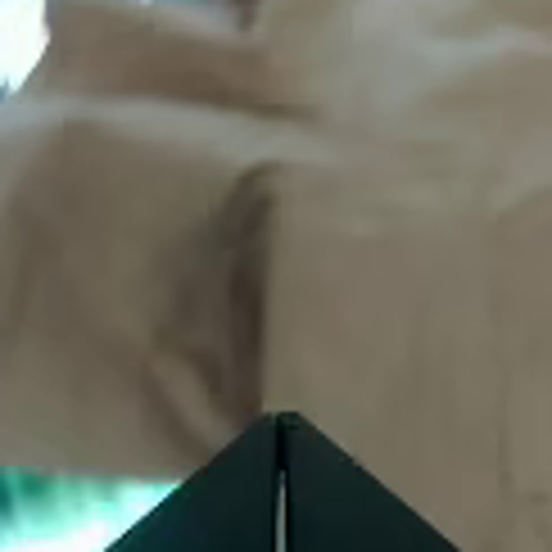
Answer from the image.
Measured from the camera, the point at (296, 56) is 44.1 cm away.
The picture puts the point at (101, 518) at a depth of 39.1 cm.
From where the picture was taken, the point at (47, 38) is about 45.4 cm away.
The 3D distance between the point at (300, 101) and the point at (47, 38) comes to 11.3 cm.
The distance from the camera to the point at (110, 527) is 39.1 cm.
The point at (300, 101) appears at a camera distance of 42.9 cm.
